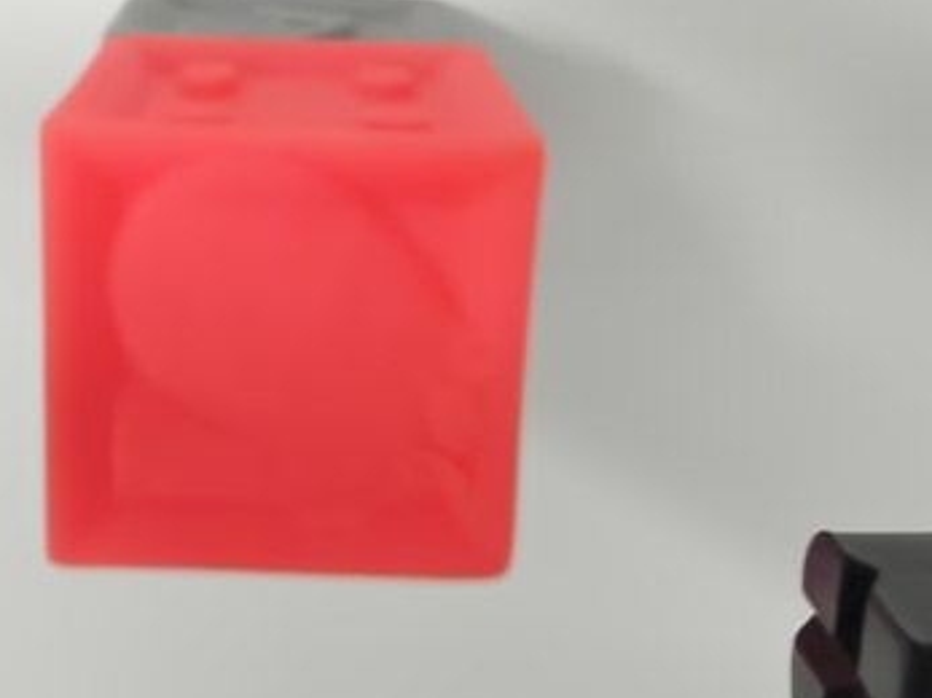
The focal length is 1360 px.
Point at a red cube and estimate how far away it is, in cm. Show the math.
Pixel: (288, 226)
Opposite edges: (46, 297), (527, 312)
Apparent size = sqrt((527 - 46)^2 + (312 - 297)^2) = 481 px
True size ≈ 5.4 cm
Depth = focal length * true size / apparent size = 1360 * 5.4 / 481 = 15.3 cm
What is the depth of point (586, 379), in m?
0.268
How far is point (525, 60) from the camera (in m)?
0.251
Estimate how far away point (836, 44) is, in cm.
25.0
